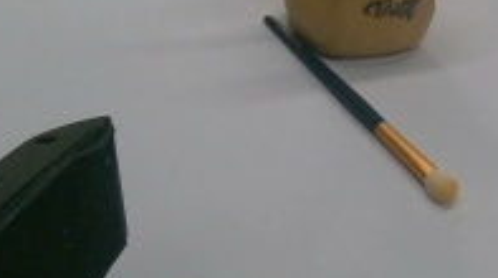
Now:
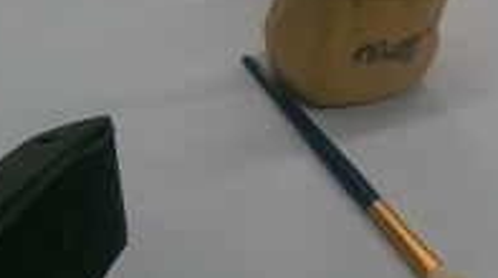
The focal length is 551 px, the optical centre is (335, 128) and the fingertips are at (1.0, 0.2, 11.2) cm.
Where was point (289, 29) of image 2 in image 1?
out of view
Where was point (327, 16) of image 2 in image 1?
out of view
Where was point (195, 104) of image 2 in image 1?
[222, 51]
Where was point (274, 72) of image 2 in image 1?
[292, 28]
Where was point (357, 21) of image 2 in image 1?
out of view
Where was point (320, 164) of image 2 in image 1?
[333, 98]
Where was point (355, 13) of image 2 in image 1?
out of view
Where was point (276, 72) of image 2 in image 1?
[294, 27]
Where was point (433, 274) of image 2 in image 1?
[430, 176]
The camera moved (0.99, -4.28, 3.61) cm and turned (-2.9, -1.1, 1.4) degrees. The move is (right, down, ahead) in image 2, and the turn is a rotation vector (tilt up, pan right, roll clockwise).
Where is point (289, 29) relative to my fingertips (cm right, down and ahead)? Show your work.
Match in image 1: out of view, so can't triangulate
Depth by eye ≈ 24.2 cm
Right of the camera = (x - centre x) × depth / focal length = (289 - 335) × 24.2 / 551 = -2.0 cm
Down from the camera = (y - centre y) × depth / focal length = (29 - 128) × 24.2 / 551 = -4.3 cm
Offset = (right, down, depth) - fingertips = (-2.0, -4.3, 24.2) - (1.0, 0.2, 11.2) = (-3.0, -4.5, 13.0) cm
Would the fingertips close on that exact spot? no
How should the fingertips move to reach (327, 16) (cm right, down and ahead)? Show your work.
Match in image 1: out of view, so can't triangulate
Depth by eye ≈ 22.5 cm
Right of the camera = (x - centre x) × depth / focal length = (327 - 335) × 22.5 / 551 = -0.3 cm
Down from the camera = (y - centre y) × depth / focal length = (16 - 128) × 22.5 / 551 = -4.6 cm
Offset = (right, down, depth) - fingertips = (-0.3, -4.6, 22.5) - (1.0, 0.2, 11.2) = (-1.3, -4.8, 11.3) cm
Would the fingertips close on that exact spot? no
